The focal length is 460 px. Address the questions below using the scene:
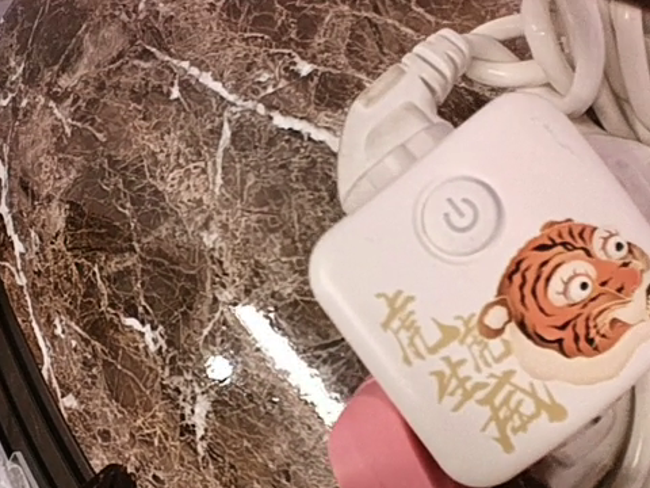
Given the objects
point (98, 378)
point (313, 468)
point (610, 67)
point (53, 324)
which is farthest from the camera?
point (53, 324)

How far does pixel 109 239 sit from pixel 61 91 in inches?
4.95

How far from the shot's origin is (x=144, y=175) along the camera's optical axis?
213mm

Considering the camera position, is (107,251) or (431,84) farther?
(107,251)

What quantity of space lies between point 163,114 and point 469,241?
0.612 ft

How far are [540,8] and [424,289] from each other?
0.09 meters

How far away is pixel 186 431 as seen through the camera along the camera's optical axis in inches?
7.15

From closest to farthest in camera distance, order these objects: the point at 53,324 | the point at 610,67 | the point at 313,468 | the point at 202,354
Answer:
the point at 610,67
the point at 313,468
the point at 202,354
the point at 53,324

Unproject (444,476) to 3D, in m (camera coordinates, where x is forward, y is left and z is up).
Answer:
(0.081, -0.024, -0.045)

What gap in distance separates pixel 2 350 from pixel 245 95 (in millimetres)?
227

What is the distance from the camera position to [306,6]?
0.627 feet

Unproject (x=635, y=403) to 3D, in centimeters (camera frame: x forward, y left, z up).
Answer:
(8.8, -7.3, -3.7)

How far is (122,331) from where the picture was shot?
204 mm

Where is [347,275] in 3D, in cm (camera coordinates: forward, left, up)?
(7.8, -0.4, -0.5)

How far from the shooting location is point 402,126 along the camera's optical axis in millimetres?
103

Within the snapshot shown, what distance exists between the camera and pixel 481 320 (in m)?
0.07

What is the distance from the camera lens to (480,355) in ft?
0.23

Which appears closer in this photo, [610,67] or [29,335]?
[610,67]

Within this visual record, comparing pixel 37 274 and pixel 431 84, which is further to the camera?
pixel 37 274

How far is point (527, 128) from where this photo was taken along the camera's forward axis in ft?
0.24

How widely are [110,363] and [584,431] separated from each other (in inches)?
7.93

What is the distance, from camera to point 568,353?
0.223ft
